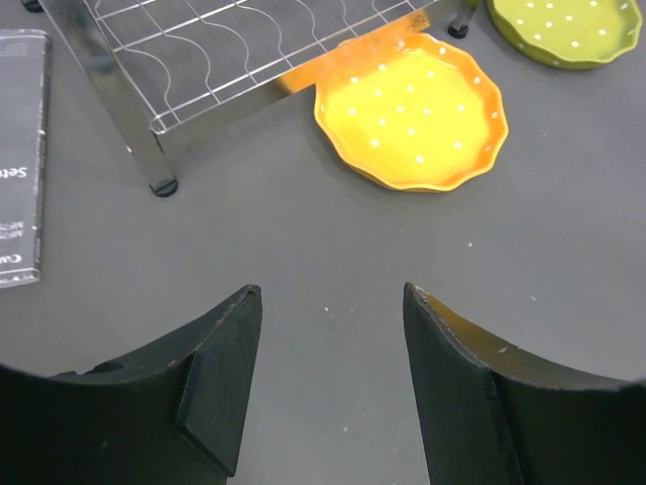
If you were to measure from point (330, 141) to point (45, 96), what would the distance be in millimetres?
272

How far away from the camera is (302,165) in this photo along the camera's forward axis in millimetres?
377

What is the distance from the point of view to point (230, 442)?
106 millimetres

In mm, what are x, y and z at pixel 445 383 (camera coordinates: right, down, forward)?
(27, 33, 91)

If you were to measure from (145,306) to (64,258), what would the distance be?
0.081 m

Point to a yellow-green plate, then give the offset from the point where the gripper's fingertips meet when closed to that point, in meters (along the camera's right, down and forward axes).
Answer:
[565,25], offset (0.293, -0.288, 0.333)

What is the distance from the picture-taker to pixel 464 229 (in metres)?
0.373

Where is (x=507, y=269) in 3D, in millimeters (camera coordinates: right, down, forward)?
(166, 24, 363)

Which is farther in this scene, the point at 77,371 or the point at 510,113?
the point at 510,113

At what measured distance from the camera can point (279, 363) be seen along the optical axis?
1.019 feet

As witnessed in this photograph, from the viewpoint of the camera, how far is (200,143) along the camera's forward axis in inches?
14.67

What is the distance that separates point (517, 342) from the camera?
339 mm

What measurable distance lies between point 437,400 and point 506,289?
11.40 inches

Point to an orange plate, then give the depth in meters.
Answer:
(413, 116), 0.401 meters

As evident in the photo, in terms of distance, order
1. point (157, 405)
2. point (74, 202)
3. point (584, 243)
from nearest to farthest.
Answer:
point (157, 405)
point (74, 202)
point (584, 243)

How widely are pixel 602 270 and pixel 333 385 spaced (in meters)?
0.280

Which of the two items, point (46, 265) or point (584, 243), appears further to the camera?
point (584, 243)

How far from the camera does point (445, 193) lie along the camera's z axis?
1.261 feet

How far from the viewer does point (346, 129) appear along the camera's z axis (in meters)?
0.384
